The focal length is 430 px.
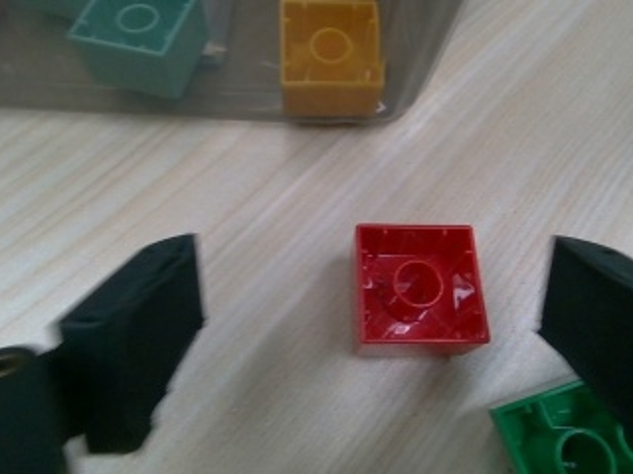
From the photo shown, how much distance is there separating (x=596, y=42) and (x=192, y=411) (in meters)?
0.21

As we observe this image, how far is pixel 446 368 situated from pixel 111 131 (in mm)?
137

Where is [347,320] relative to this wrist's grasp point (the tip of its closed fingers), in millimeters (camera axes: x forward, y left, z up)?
(15, 5, -18)

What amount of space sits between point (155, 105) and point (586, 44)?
0.579 feet

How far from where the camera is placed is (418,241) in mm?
116

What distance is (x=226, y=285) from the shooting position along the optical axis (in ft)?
0.43

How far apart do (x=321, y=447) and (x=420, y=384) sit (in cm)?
3.2

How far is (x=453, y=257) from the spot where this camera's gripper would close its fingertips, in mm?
23

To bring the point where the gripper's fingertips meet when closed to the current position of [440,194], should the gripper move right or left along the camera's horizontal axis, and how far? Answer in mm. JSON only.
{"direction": "right", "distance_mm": 28}

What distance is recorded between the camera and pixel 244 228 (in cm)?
14.0

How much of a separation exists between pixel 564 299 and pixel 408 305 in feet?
0.12

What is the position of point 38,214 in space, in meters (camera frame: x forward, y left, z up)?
(0.141, 0.089, 0.007)

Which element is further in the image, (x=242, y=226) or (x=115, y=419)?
(x=242, y=226)

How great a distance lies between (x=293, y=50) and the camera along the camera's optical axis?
0.13 metres

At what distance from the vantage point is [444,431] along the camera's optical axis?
4.54 inches

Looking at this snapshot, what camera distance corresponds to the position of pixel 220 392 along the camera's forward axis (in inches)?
4.69

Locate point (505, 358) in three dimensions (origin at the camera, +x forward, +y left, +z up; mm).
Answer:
(123, -56, -36)

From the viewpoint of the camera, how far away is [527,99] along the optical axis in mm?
164

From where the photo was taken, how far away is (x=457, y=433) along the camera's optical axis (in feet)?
0.38

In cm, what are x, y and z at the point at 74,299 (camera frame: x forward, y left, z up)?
(13.0, 7.2, -1.8)

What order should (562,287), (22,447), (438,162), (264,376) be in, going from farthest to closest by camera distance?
(438,162)
(264,376)
(562,287)
(22,447)

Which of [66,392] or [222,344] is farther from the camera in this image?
[222,344]

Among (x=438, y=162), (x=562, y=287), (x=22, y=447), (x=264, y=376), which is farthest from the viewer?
(x=438, y=162)

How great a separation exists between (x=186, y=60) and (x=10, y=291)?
87 mm

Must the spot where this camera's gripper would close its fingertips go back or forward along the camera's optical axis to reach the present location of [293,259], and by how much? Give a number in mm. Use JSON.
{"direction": "forward", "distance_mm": 23}

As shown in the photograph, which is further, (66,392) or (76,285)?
(76,285)

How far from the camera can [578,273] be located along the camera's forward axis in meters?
0.08
